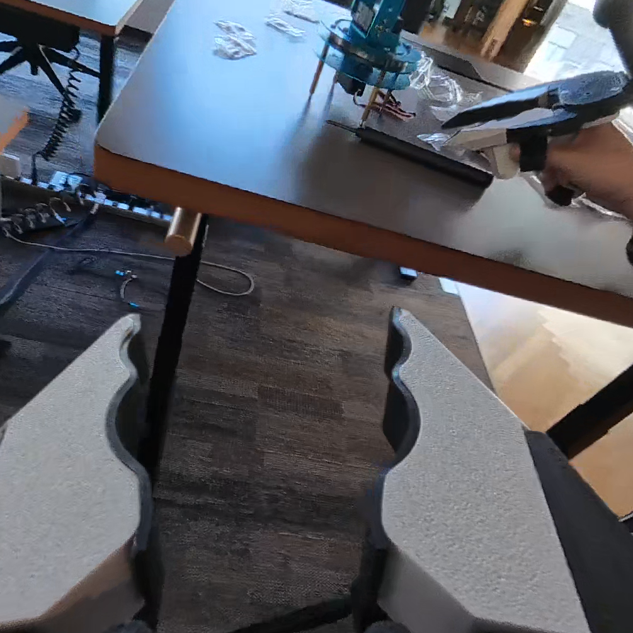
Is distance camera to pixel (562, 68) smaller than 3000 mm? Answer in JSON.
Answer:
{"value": false}
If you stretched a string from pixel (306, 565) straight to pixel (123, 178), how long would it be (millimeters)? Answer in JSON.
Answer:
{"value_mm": 1162}
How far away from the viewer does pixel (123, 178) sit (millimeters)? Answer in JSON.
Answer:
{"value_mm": 408}
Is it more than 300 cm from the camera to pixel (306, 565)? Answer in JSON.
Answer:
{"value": false}
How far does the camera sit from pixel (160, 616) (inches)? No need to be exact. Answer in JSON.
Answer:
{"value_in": 42}
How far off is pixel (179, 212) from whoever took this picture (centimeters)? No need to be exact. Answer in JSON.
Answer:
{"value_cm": 49}
